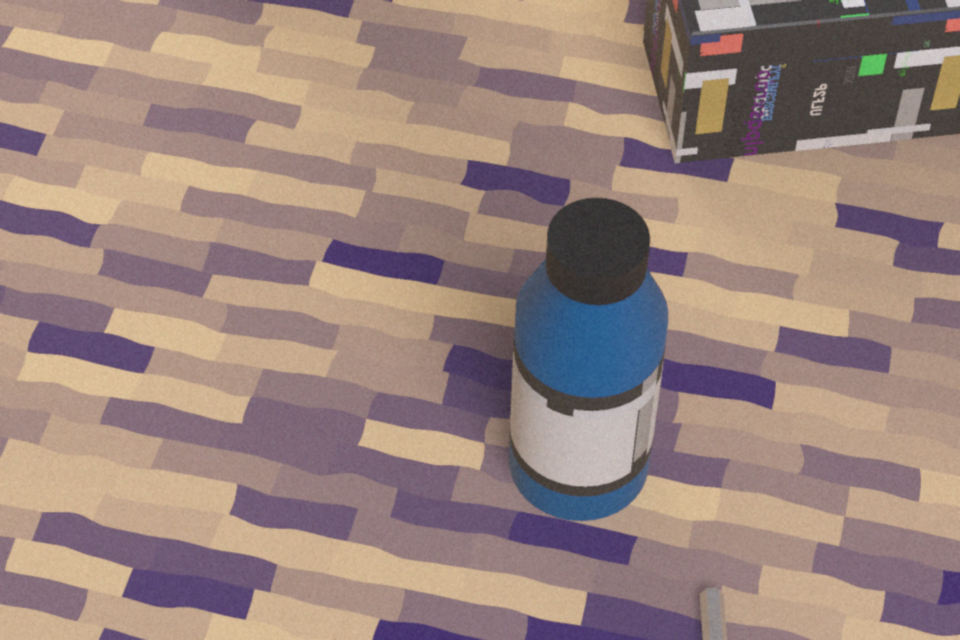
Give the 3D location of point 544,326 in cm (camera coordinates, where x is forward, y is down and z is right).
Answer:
(64.7, 0.2, 1.9)

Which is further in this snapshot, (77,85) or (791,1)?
(77,85)

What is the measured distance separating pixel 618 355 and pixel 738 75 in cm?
16.7

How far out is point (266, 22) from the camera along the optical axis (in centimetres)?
84.8

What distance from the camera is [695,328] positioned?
0.761 metres

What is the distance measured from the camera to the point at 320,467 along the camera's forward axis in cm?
72.5

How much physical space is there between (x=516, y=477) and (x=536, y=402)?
5.3cm

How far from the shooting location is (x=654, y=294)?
65.2 centimetres

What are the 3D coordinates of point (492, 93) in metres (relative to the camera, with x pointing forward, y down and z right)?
(0.827, -0.086, 0.005)

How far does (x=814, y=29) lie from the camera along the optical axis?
760 millimetres

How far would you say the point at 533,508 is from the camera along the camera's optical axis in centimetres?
71.6

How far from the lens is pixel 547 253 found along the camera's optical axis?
635 millimetres

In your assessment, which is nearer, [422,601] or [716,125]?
[422,601]

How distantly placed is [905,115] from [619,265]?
220mm

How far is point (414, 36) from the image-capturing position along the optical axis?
845 millimetres

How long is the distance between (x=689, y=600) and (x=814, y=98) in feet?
0.656

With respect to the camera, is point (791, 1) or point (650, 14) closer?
point (791, 1)
